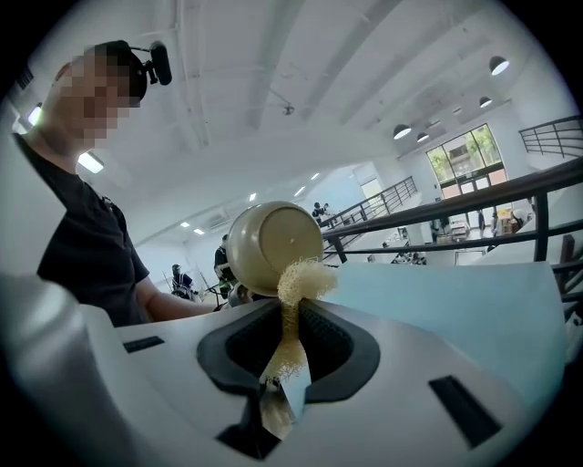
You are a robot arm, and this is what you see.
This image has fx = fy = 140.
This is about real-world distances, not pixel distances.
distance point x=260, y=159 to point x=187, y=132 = 1.56 meters
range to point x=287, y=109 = 1.77 meters
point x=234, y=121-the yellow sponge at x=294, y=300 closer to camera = the yellow sponge at x=294, y=300
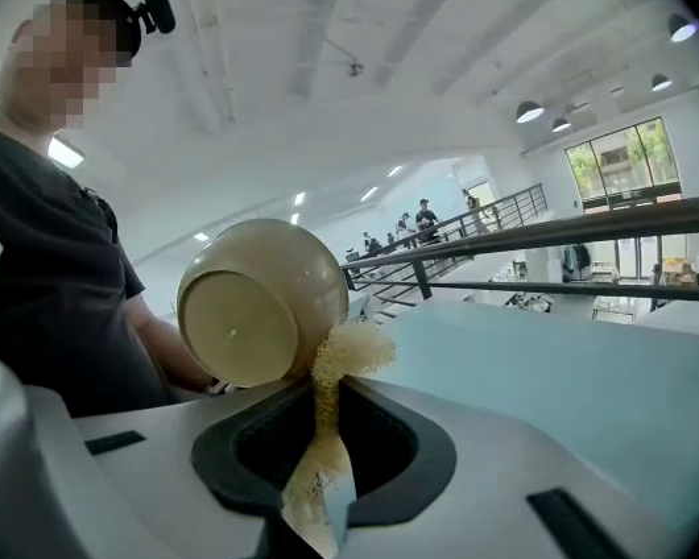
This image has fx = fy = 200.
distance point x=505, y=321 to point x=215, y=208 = 3.03 meters
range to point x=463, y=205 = 4.91 meters
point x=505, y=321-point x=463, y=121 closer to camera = point x=505, y=321
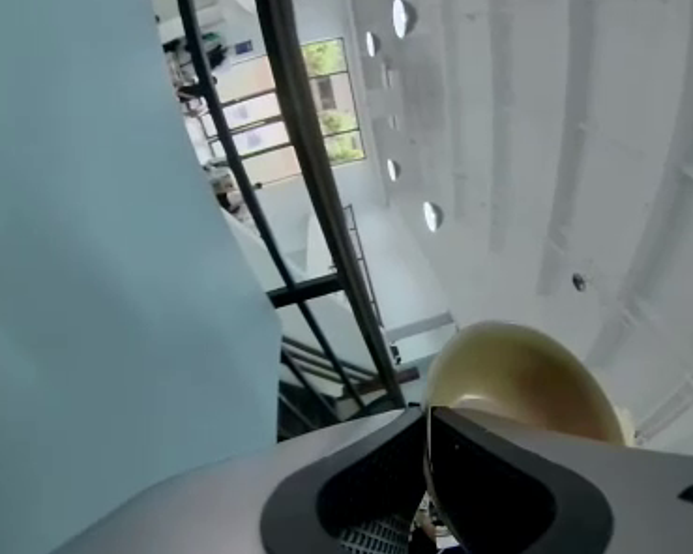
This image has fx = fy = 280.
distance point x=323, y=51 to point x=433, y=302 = 6.77 meters
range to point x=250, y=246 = 2.54 meters
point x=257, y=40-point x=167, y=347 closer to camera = point x=167, y=347
